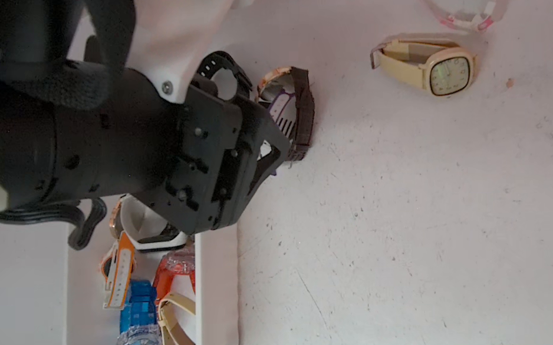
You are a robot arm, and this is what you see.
[request] please estimate depth for the surface at column 443, row 157
Use cm. Just the number.
[reply] 28.9
[request] Give me the range from the camera to the cream watch near column 438, row 68. Use cm. Just the number.
[reply] 28.0
[request] How long would a straight line from the surface at column 443, row 157 to the cream watch near column 438, row 68 be in cm? Just the number.
[reply] 6.1
[request] Estimate the distance that separates the surface at column 134, row 127 and the surface at column 63, row 198. Use cm. Just the number.
[reply] 4.1
[request] camera to the surface at column 336, row 163 distance pls
Use cm. Just the number.
[reply] 33.7
